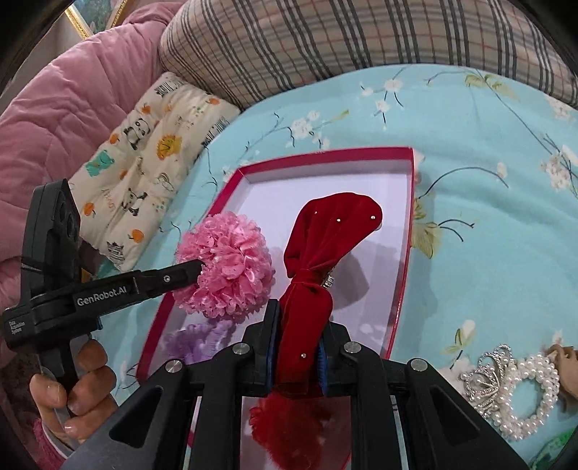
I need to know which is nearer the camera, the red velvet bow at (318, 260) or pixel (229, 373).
Closer: pixel (229, 373)
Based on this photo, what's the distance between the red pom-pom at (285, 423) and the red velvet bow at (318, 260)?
~10.0 cm
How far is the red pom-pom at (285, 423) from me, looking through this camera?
The depth is 10.1 cm.
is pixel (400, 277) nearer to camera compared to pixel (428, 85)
Yes.
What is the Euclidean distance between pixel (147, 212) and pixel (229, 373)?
~40.7 cm
